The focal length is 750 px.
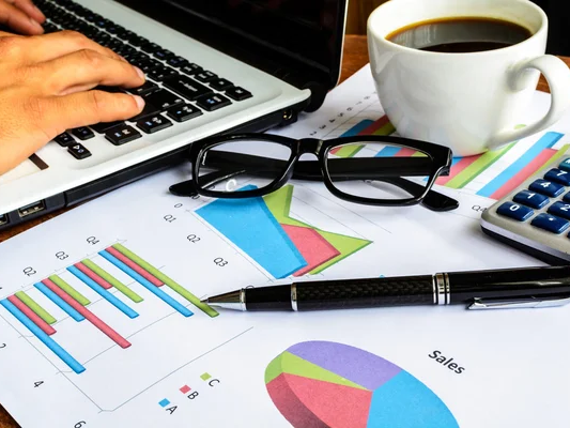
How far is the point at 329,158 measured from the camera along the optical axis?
0.60m

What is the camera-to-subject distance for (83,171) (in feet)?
1.84

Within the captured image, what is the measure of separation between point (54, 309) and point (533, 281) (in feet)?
0.98

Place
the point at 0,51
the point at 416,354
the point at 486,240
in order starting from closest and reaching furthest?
the point at 416,354, the point at 486,240, the point at 0,51

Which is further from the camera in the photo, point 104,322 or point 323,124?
point 323,124

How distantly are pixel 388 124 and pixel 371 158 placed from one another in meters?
0.09

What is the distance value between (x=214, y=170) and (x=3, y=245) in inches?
6.8

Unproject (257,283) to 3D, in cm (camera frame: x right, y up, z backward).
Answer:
(-2, -5, -49)

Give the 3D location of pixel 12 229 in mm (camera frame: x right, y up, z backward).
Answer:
(-203, -12, -559)

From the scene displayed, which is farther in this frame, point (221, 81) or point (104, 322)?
point (221, 81)

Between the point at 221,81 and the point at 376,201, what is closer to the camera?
the point at 376,201

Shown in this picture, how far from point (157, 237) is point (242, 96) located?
17cm

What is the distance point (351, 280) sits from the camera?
18.3 inches

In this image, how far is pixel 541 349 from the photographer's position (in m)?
0.43

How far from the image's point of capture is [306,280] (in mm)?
489

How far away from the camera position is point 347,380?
415 millimetres

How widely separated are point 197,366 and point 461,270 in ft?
0.60

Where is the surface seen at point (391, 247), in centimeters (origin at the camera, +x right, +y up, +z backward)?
(7, -2, -52)

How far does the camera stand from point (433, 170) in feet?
1.84

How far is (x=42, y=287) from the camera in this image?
1.65 ft

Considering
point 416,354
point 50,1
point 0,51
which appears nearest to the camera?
point 416,354

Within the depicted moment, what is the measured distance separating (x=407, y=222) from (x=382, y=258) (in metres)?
0.05

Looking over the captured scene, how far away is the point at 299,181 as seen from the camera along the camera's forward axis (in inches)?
23.8
